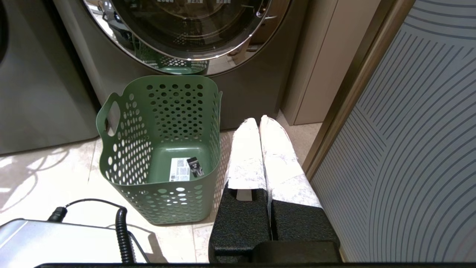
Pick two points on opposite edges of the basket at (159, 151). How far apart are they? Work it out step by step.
True size ≈ 44.2 cm
Edge pixels: (159, 75), (159, 224)
Size in the image = 224 − 75 = 149 px
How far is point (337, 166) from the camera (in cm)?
54.0
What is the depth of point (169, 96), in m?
0.784
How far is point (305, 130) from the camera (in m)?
1.050
